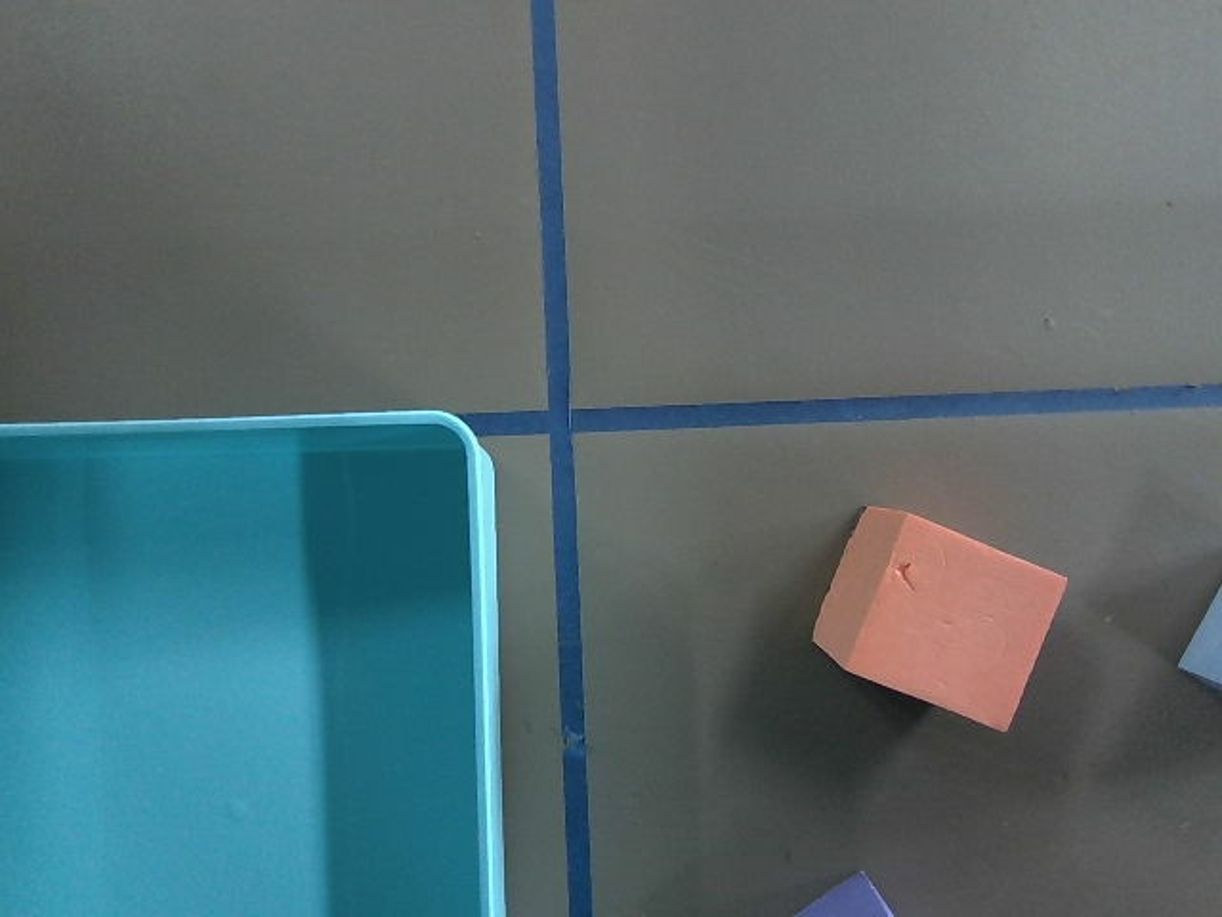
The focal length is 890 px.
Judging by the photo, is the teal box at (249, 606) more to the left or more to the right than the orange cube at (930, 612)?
Left
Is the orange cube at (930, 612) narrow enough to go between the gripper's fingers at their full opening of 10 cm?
Yes
